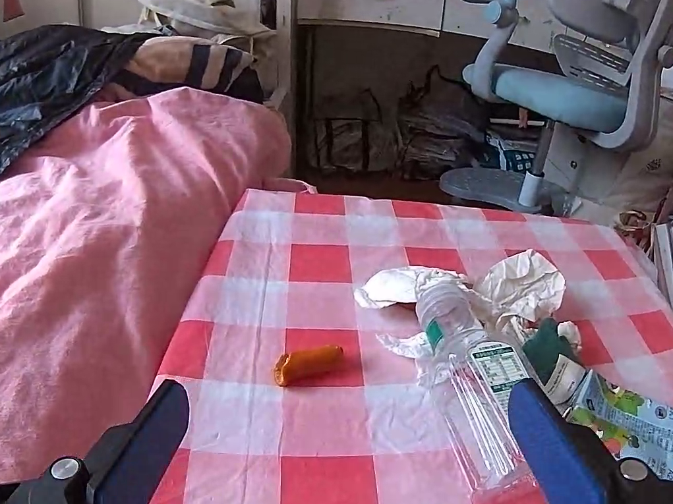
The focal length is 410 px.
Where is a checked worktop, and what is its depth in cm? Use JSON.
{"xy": [323, 502], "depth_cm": 21.0}
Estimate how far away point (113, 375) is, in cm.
24.4
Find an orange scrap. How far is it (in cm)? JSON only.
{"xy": [306, 364], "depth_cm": 27.6}
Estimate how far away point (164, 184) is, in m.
0.403
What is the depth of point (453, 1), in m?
0.944
